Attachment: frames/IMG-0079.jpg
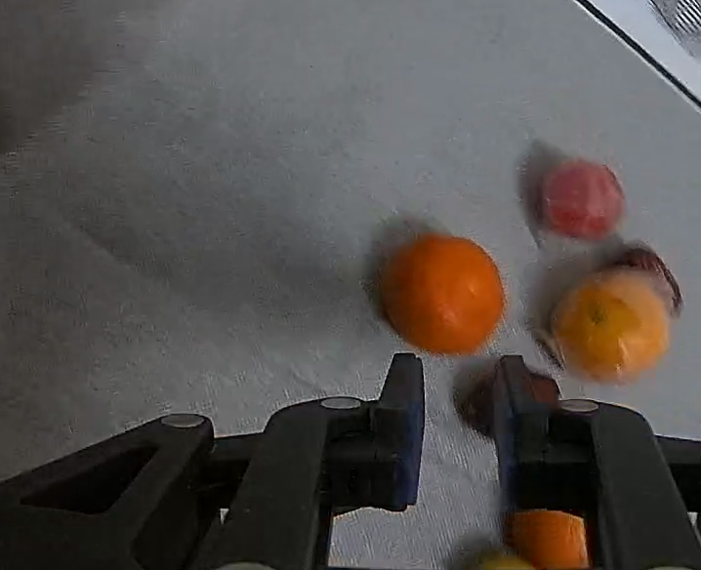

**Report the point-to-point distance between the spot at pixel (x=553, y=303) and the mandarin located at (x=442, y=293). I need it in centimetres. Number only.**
6.4

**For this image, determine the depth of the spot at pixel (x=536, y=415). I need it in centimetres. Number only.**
11.6

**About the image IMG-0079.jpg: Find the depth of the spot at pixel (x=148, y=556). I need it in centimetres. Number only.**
7.5

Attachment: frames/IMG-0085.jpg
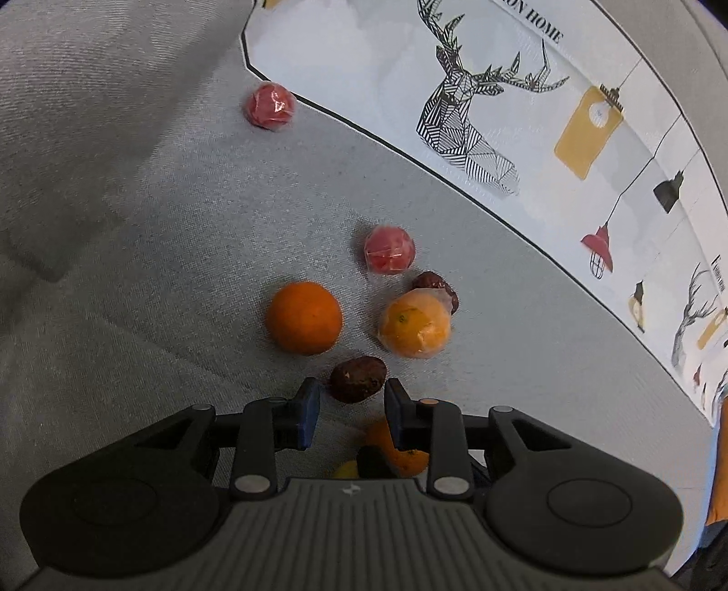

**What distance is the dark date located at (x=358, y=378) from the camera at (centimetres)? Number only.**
17.3

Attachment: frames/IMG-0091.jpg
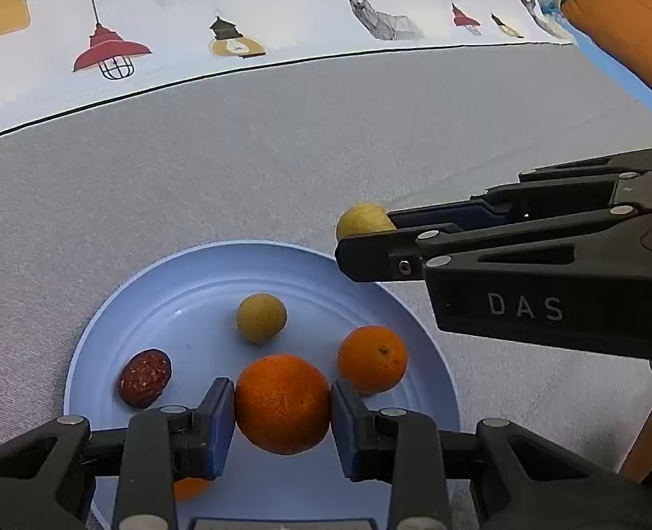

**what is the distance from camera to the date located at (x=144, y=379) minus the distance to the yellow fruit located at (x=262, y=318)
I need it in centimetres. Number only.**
-3.7

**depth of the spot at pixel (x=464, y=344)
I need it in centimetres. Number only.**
30.5

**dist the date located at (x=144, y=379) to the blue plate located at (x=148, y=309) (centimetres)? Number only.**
4.4

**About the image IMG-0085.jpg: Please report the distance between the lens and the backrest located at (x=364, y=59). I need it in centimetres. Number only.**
25.6

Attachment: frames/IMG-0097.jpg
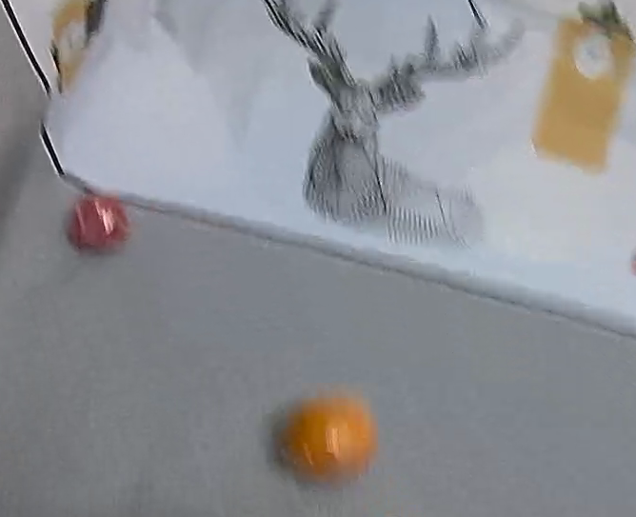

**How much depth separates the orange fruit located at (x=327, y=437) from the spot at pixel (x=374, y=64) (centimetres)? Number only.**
19.8

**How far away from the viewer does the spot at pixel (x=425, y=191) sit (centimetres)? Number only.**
47.8

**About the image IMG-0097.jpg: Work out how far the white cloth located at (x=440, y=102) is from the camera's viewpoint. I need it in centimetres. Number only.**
49.1

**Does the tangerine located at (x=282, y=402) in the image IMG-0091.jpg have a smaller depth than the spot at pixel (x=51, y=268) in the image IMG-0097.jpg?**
Yes.

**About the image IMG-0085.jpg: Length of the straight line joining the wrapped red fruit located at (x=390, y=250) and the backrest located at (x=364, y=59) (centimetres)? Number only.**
20.7

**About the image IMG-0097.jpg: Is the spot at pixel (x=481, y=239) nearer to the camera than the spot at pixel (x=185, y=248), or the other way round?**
spot at pixel (x=185, y=248)

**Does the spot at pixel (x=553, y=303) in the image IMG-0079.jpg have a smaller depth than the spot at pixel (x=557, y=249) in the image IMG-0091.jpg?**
No.

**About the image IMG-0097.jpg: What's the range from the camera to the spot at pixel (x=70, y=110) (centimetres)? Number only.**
41.4

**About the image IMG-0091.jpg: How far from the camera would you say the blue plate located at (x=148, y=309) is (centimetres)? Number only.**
24.1

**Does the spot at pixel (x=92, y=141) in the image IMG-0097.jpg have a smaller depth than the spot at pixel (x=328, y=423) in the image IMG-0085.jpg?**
No.

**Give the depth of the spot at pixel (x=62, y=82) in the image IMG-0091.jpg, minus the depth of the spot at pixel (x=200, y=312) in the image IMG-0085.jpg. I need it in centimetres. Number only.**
19.8

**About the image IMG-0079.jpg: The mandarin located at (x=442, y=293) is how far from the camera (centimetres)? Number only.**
21.5

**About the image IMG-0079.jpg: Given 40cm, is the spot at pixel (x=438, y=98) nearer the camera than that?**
Yes.

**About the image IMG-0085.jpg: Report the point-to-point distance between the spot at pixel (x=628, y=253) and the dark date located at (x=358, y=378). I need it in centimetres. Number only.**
43.8

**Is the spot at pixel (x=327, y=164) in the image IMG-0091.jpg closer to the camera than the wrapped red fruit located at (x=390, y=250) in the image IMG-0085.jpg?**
No.

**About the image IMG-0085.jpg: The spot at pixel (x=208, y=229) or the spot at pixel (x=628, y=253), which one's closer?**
spot at pixel (x=208, y=229)

